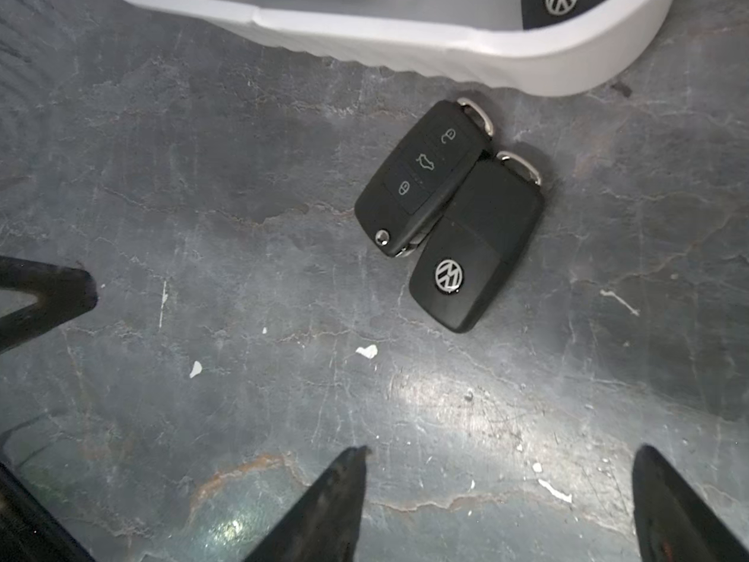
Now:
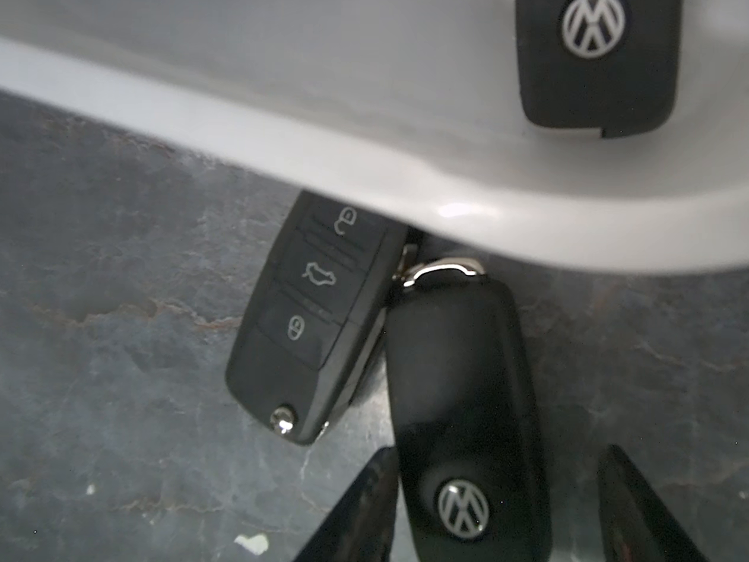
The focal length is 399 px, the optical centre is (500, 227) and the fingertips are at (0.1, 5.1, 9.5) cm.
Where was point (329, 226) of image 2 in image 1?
[438, 136]
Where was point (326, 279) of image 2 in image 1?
[429, 166]
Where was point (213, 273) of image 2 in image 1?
[344, 182]
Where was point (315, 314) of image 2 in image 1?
[417, 183]
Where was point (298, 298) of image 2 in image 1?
[410, 171]
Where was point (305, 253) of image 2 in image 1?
[421, 148]
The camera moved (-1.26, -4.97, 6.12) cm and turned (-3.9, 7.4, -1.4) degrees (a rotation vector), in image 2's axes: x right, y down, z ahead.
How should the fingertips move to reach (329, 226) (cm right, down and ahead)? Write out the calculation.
Match in image 1: (438, 136)
Lens distortion: small, but non-square pixels can throw off triangulation
Depth ≈ 9.7 cm
Right of the camera = (x − centre x) × depth ÷ focal length = (329 − 500) × 9.7 ÷ 399 = -4.2 cm
Down from the camera = (y − centre y) × depth ÷ focal length = (226 − 227) × 9.7 ÷ 399 = 0.0 cm
Offset = (right, down, depth) − fingertips = (-4.2, 0.0, 9.7) − (0.1, 5.1, 9.5) = (-4.3, -5.1, 0.2) cm
Would closing now pinch that exact spot? no
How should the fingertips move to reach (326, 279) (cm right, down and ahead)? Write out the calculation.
Match in image 1: (429, 166)
Lens distortion: small
Without the rotation = (429, 166) rotated by (3.9, -7.4, 1.4) degrees = (375, 133)
Parallax in y = 133 − 279 = -146 px
Pixels from centre = 133 − 227 = -94 px
Depth = (focal length × move down − pixels from centre × move ahead) ÷ parallax = (399 × (-4.97) − (-94) × 6.12) ÷ (-146) = (-1983.03 − (-575.28)) ÷ (-146) = -1407.75 ÷ (-146) = 9.6 cm
Right of the camera = (x − centre x) × depth ÷ focal length = (326 − 500) × 9.6 ÷ 399 = -4.2 cm
Down from the camera = (y − centre y) × depth ÷ focal length = (279 − 227) × 9.6 ÷ 399 = 1.3 cm
Offset = (right, down, depth) − fingertips = (-4.2, 1.3, 9.6) − (0.1, 5.1, 9.5) = (-4.3, -3.8, 0.1) cm
Would closing now pinch that exact spot? no
